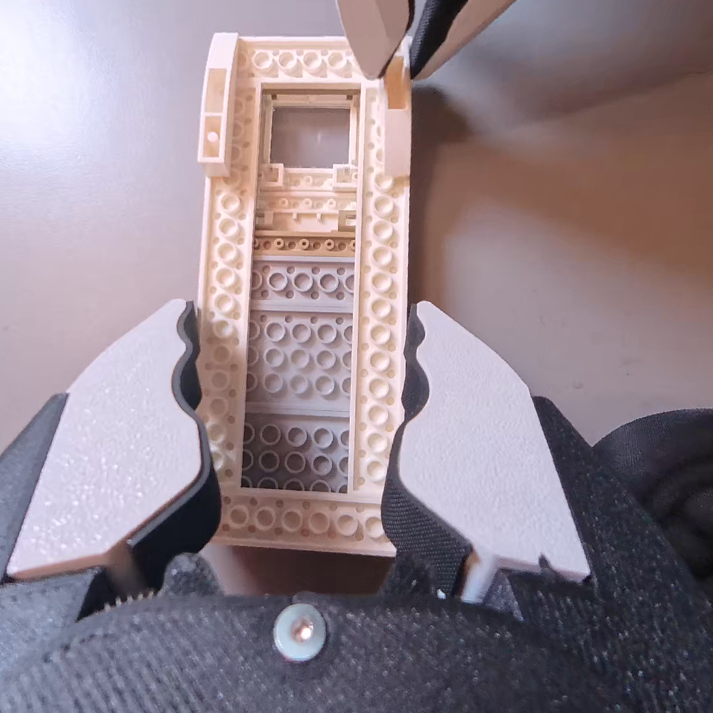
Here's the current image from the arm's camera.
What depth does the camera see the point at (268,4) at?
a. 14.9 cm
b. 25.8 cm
a

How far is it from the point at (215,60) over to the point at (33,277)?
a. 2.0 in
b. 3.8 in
b

